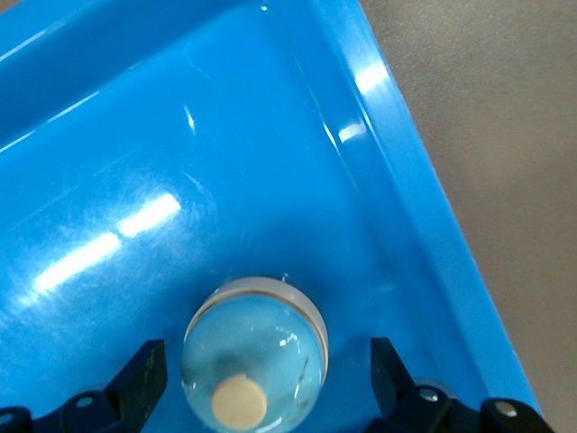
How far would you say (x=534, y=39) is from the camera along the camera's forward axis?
138 millimetres

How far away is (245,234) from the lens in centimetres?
15.5

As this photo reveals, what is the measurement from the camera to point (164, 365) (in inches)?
5.83

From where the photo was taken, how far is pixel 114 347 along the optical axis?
0.170 m

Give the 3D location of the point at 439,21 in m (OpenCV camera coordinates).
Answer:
(0.060, -0.079, 0.139)

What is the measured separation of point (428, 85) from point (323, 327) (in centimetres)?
11.1

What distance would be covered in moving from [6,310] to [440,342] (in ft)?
0.670

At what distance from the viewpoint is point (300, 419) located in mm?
130

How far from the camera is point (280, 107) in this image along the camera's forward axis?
145mm

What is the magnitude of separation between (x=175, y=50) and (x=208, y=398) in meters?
0.137

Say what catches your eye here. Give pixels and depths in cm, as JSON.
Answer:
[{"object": "bell", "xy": [254, 351], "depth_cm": 12.5}]

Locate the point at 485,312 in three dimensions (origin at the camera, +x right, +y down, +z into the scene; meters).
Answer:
(0.068, 0.033, 0.120)

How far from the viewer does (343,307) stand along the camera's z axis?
0.515ft

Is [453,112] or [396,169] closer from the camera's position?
[396,169]

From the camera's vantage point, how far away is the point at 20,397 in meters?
0.178

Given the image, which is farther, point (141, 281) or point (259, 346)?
point (141, 281)

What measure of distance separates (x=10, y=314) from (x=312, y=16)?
0.193 metres

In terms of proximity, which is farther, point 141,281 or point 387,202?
point 141,281
